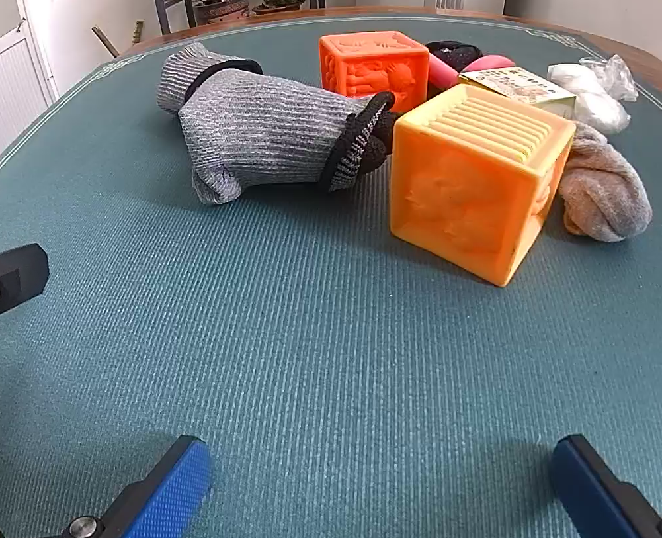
The range from the camera to the cube at x=478, y=182 is 129 mm.
The direct distance between the counter at x=323, y=374 and the spot at x=73, y=107 works out to 494 mm.
In the real scene, the spot at x=39, y=310 and the cube at x=478, y=182 are separated by 201 mm, point to point.
distance from the spot at x=483, y=529 to the spot at x=399, y=389 is roughly 51 mm
The direct distance between the spot at x=138, y=286 and the spot at x=71, y=196 works out to 131 mm.
Relative to the camera, the spot at x=478, y=264 is deeper than the spot at x=483, y=529 by 61 mm.
In this photo, of the spot at x=39, y=310 and the counter at x=323, y=374, the more distant one is the spot at x=39, y=310.
The camera's distance to the spot at x=73, y=107 is greater than its distance to the spot at x=71, y=196 by 174 mm.
